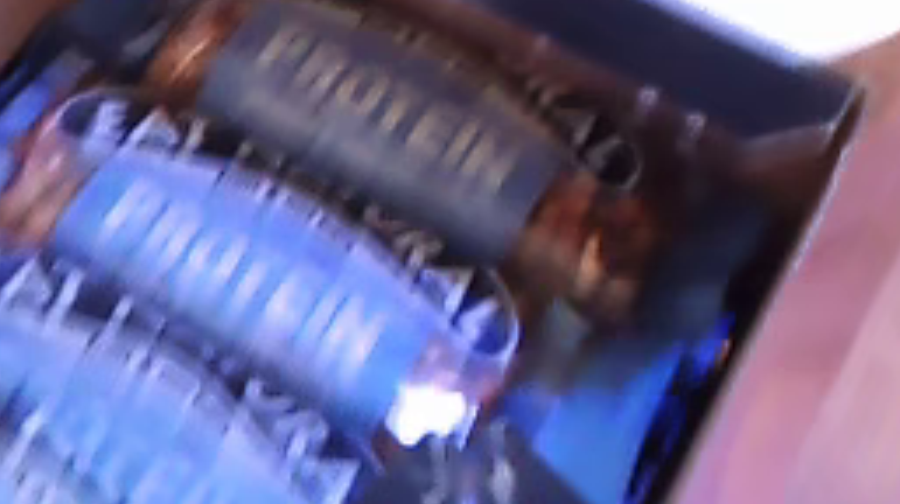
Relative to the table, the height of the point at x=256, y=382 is 59 millimetres.
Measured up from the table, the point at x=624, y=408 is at 55 millimetres.
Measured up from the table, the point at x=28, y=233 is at 53 millimetres.
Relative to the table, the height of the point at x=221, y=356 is 59 millimetres.
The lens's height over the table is 290 millimetres.
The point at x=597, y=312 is 55 millimetres above the table.
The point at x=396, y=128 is 60 millimetres above the table.
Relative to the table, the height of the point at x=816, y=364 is 0 millimetres.
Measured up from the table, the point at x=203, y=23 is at 59 millimetres.
